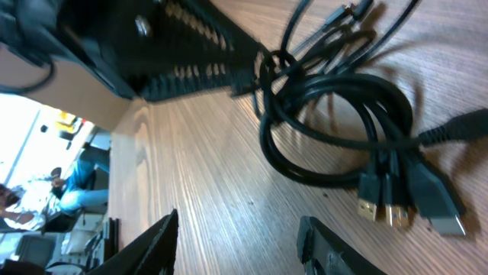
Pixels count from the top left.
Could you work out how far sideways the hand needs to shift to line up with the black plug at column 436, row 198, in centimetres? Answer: Best guess: 10.8 centimetres to the right.
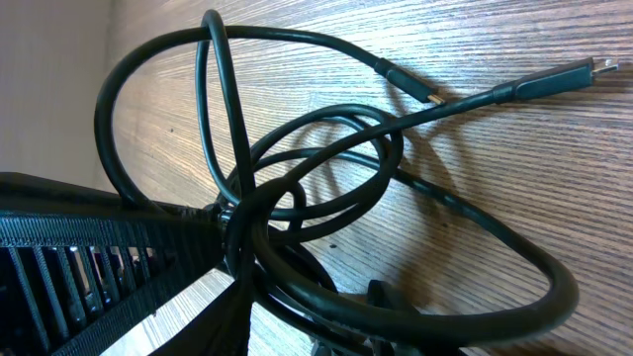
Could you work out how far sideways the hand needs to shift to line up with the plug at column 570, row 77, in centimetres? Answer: Best guess: 8.4 centimetres to the right.
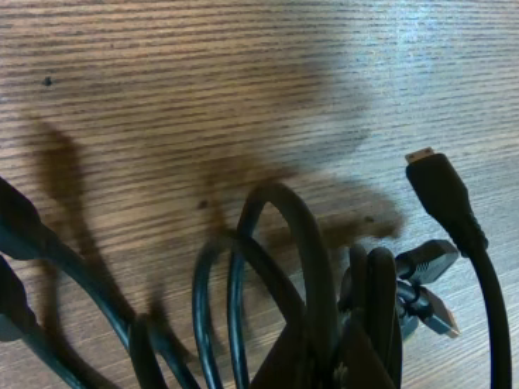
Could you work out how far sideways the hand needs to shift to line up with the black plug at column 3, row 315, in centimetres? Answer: Best guess: 8.0 centimetres to the left.
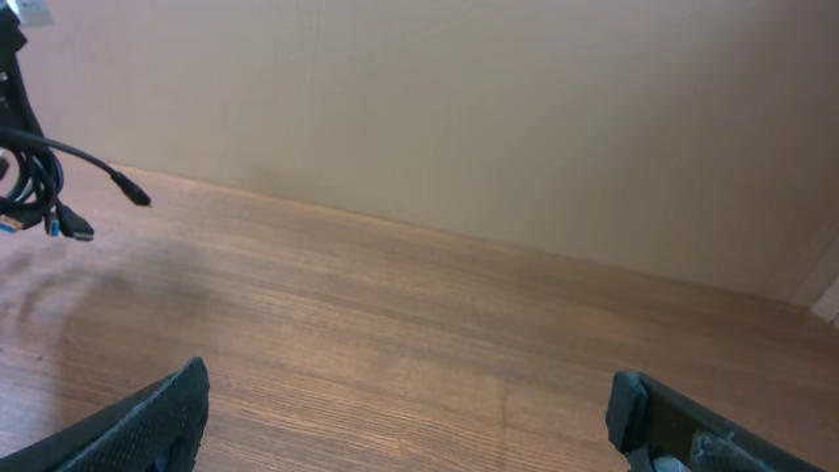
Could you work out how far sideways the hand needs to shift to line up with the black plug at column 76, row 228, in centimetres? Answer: Best guess: 32.5 centimetres to the left.
